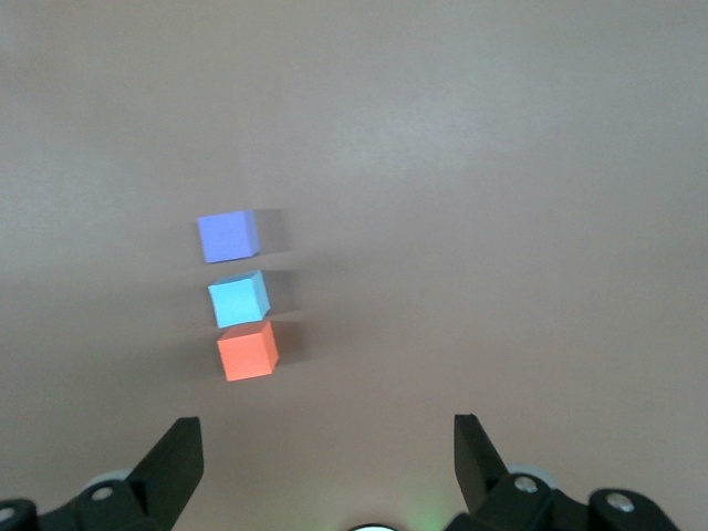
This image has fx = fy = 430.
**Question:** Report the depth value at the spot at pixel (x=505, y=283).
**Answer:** 631 millimeters

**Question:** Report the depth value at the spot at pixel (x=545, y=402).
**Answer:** 666 millimeters

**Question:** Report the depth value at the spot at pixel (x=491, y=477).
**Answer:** 114 millimeters

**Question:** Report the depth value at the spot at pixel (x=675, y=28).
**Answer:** 570 millimeters

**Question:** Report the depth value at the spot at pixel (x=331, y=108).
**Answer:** 585 millimeters

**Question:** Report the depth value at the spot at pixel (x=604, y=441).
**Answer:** 680 millimeters

